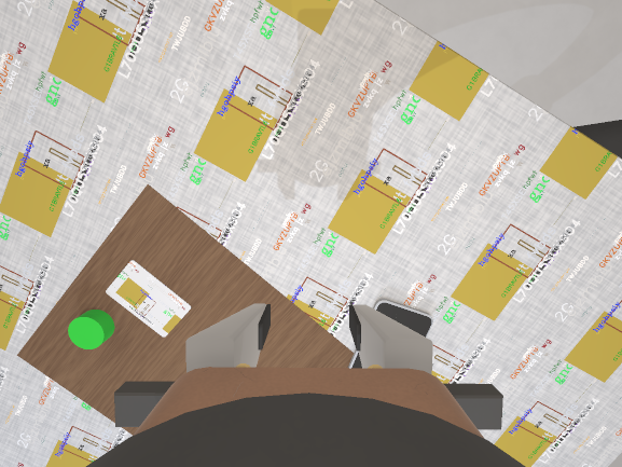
> The card at pixel x=148, y=299 closer than the point at x=555, y=66? Answer yes or no.
yes
> What depth does the camera see the cap at pixel x=91, y=329 at?
0.335m, roughly.
> Along the viewing direction, how far away is the point at x=156, y=364?
Approximately 0.365m.
